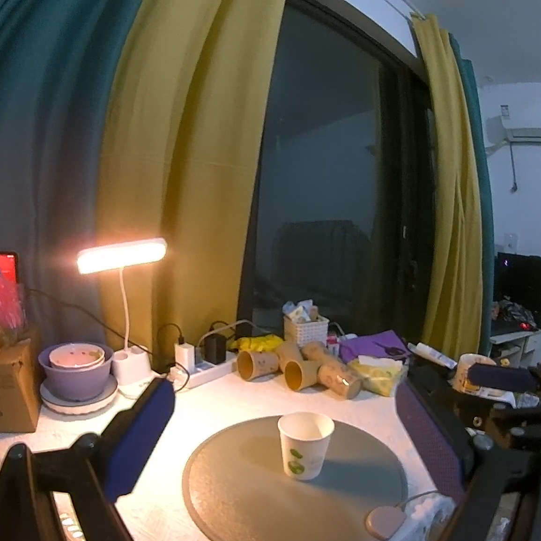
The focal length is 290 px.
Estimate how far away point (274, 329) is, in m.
0.88
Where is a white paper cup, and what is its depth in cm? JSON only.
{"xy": [307, 455], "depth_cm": 32.3}
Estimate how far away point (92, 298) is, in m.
0.50
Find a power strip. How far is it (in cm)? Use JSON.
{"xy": [205, 373], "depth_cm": 62.4}
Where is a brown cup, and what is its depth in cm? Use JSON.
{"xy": [255, 364], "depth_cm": 63.3}
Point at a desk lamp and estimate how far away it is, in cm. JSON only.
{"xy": [132, 366], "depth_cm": 54.1}
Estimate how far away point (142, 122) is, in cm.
43.6
